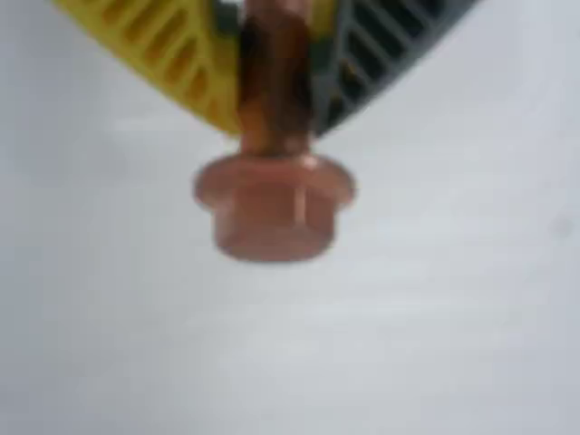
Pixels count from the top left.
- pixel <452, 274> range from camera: 26.7 centimeters
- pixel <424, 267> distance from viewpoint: 26.9 centimeters
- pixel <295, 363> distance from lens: 28.1 centimeters
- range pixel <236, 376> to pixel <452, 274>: 16.2 centimeters
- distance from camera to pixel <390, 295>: 27.2 centimeters
